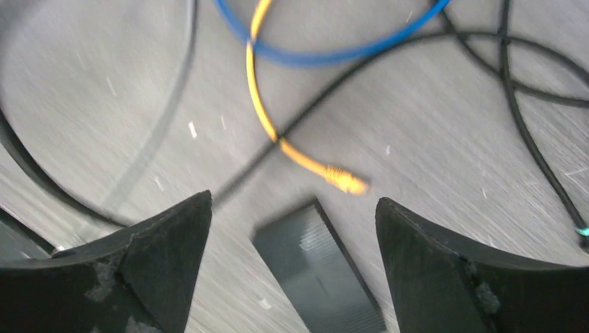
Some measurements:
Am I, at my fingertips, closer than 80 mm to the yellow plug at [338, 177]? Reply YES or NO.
NO
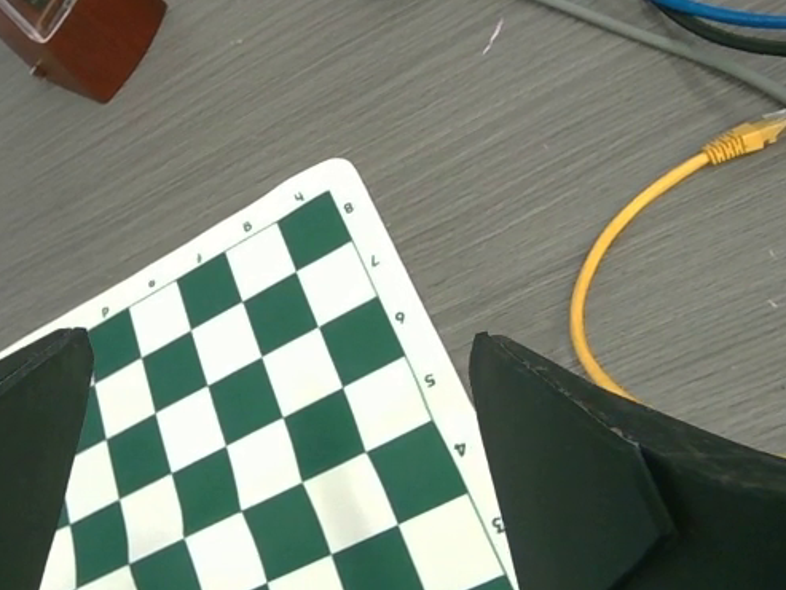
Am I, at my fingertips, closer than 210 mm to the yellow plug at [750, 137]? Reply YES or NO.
NO
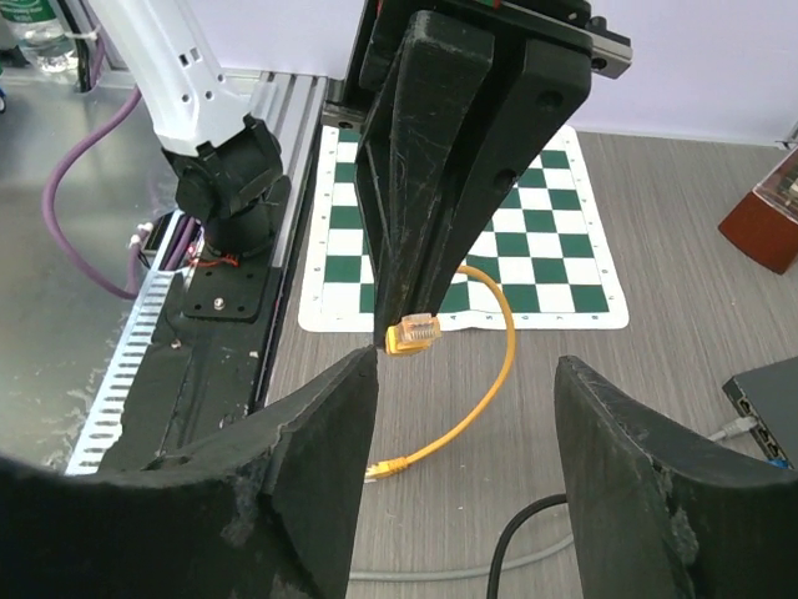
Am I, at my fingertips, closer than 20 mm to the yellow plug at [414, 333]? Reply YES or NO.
NO
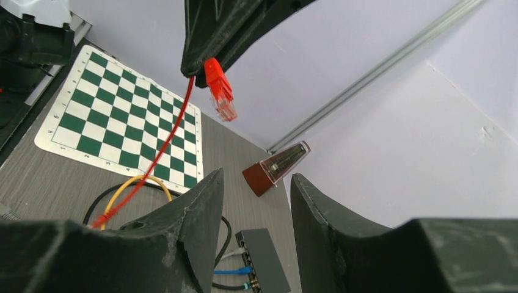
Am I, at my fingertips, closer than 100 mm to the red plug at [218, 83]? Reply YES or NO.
YES
